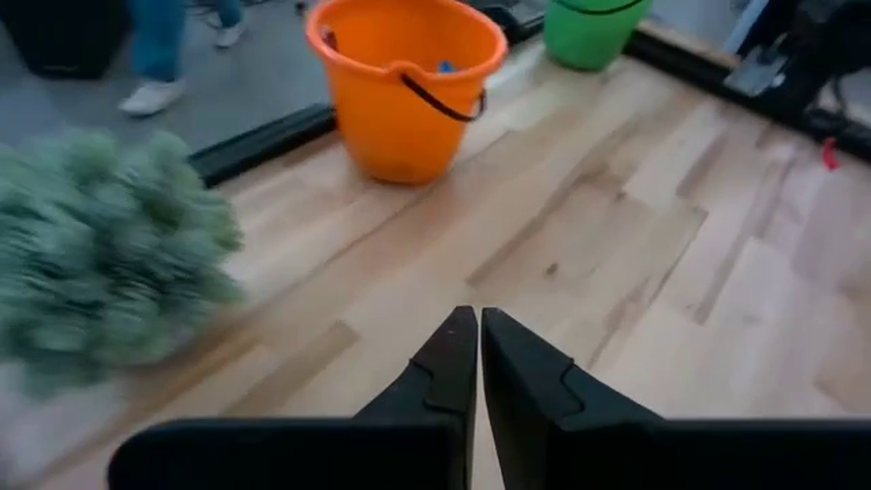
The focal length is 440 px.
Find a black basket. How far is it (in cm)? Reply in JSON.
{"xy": [68, 33], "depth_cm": 170.9}
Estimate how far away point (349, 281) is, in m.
0.36
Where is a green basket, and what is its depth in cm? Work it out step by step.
Position in the image: (588, 25)
Edges: (545, 35), (629, 35)
Size in the image = 629 - 545 = 84 px
Physical size: about 11.5 cm
Depth = focal length * physical size / size in the image = 440 * 11.5 / 84 = 60.2 cm
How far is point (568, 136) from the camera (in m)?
0.54
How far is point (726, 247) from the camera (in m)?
0.44
